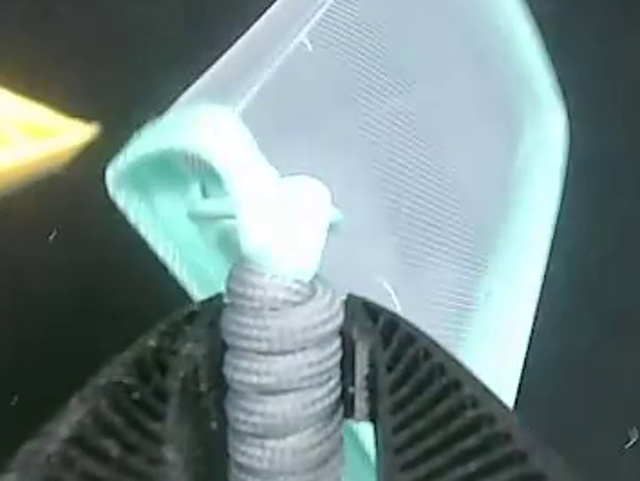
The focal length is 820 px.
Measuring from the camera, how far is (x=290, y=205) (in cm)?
12.8

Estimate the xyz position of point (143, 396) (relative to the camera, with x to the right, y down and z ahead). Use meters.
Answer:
(-0.023, 0.020, 0.108)

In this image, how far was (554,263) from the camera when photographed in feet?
1.145

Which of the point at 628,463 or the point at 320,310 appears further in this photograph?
the point at 628,463

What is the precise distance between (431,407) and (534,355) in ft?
0.812

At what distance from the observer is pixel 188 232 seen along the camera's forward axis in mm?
152

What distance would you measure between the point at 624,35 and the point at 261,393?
319 millimetres

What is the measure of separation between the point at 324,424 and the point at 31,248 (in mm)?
168

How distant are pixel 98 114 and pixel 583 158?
0.686 feet

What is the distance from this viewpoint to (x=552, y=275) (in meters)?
0.348

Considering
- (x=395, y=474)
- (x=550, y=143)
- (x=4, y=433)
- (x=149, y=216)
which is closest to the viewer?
(x=395, y=474)

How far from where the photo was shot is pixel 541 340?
34.3 cm

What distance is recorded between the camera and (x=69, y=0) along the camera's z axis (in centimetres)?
27.3

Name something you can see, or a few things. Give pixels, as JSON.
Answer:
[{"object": "grey braided zipper cord", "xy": [284, 371]}]

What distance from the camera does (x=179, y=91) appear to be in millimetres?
286

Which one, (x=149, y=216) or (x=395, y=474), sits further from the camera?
(x=149, y=216)

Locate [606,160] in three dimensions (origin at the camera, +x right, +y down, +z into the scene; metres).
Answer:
(0.130, -0.036, 0.367)

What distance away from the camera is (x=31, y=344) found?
0.263 meters
